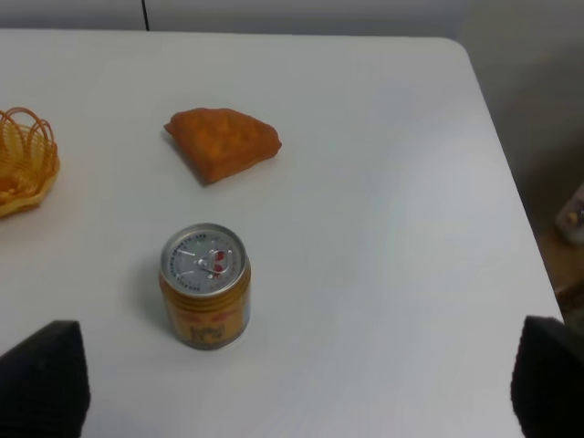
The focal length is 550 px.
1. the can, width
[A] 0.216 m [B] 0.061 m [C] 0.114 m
[B] 0.061 m
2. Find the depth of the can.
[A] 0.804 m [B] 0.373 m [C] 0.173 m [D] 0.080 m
[B] 0.373 m
